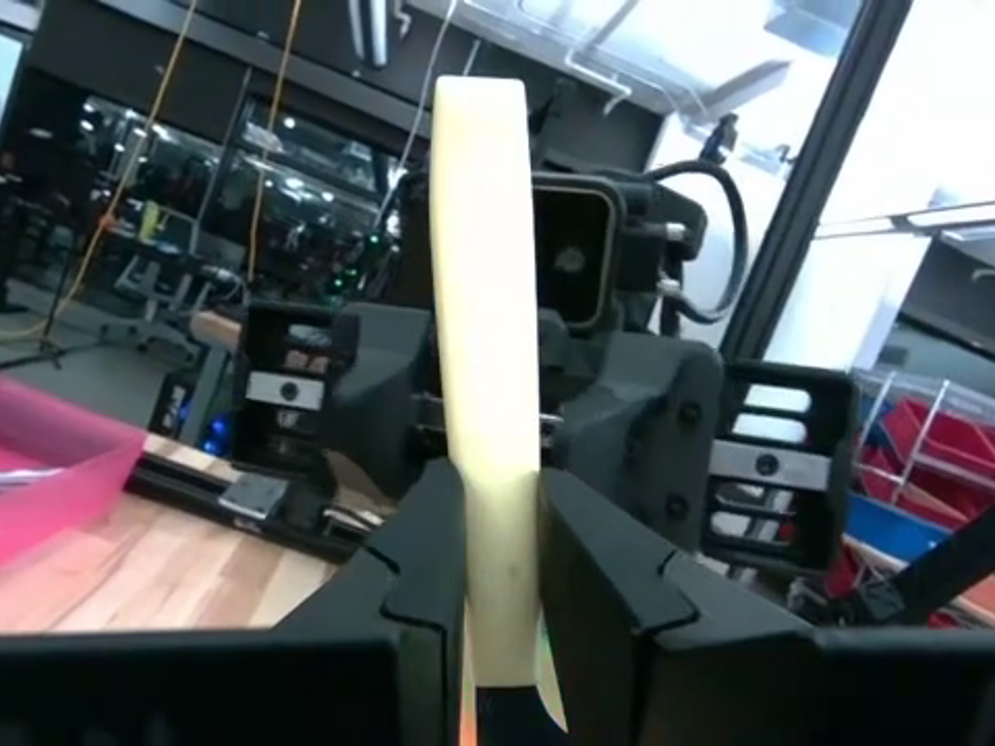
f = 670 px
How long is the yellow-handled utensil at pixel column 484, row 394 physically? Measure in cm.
8.8 cm

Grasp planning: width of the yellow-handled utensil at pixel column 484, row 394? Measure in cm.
1.5 cm

